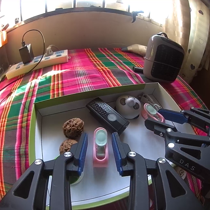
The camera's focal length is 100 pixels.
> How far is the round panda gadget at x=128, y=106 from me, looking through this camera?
about 15.9 cm
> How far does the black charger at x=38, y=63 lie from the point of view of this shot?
about 24.8 cm
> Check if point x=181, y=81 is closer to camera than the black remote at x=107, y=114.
nope
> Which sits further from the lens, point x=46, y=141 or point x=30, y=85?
point x=30, y=85
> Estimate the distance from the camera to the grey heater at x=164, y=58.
about 20.2 cm
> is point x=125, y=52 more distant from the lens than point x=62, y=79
yep
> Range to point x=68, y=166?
about 6.5 cm
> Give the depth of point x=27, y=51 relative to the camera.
about 22.0 cm
